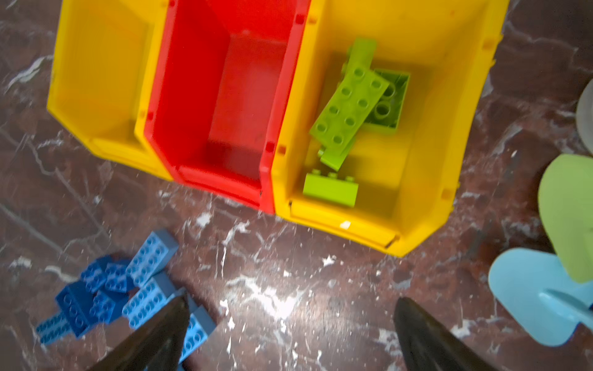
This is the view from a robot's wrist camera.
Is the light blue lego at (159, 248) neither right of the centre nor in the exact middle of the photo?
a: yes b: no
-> a
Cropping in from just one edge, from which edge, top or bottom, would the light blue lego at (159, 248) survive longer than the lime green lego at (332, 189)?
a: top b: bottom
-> a
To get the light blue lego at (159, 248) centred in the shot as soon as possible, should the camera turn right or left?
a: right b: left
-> b
